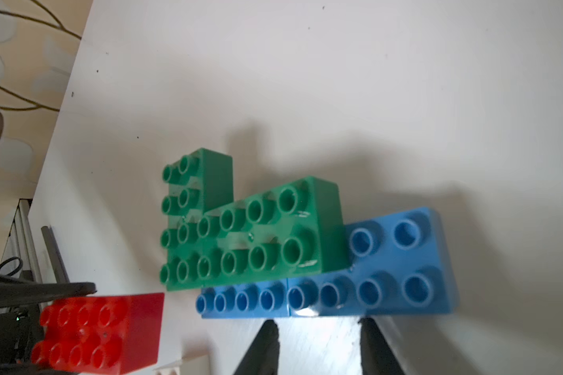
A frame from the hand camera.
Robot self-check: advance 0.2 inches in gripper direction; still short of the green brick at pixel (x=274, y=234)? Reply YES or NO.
YES

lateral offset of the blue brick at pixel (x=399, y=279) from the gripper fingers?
right by 1.1 inches

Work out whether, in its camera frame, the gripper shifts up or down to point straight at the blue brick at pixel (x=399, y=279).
up

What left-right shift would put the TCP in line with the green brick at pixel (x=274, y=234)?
left by 0.5 inches

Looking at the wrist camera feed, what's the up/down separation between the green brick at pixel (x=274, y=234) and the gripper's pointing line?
up by 1.2 inches

